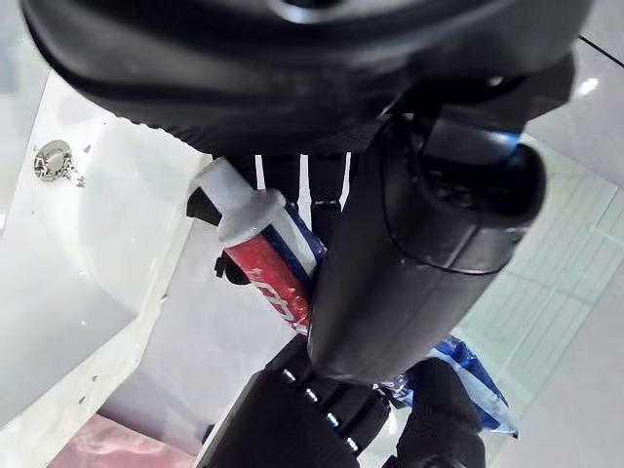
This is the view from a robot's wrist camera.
the point at x=26, y=328 camera range ... 368mm
the point at x=44, y=406 camera range ... 340mm
the point at x=24, y=337 camera range ... 358mm
the point at x=241, y=358 camera range ... 649mm
